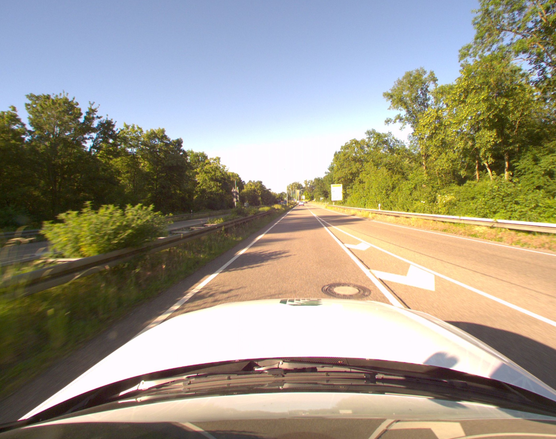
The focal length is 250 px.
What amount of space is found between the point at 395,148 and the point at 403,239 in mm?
41067

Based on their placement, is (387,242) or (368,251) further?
(387,242)

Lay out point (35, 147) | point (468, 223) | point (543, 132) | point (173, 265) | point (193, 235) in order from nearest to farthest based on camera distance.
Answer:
point (173, 265) < point (193, 235) < point (468, 223) < point (35, 147) < point (543, 132)

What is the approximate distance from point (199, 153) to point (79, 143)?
47375 mm

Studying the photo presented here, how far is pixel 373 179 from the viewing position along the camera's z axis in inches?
1197

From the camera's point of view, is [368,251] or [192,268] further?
[368,251]

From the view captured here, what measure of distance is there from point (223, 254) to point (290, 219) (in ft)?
49.1

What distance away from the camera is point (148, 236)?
5.69 meters

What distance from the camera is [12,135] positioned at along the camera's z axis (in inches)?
994

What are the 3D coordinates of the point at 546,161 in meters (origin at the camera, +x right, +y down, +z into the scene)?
(29.63, -6.28, 25.52)

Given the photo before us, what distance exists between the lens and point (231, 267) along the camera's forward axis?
640cm

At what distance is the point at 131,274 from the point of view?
16.2 feet

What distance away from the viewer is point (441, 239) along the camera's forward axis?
9821 millimetres

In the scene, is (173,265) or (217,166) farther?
(217,166)

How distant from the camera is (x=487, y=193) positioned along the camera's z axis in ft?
45.9

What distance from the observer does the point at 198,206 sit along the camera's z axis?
4744 centimetres

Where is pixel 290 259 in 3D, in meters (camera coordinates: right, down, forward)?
(0.37, 1.08, 7.08)

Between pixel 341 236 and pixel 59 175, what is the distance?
32255 millimetres

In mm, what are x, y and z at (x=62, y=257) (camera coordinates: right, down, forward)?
(-3669, 623, 4731)

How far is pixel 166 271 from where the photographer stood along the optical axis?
5.81 meters

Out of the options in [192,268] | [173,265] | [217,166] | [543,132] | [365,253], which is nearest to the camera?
[173,265]

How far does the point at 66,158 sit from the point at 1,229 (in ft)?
45.4

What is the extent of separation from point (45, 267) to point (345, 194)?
2230 inches
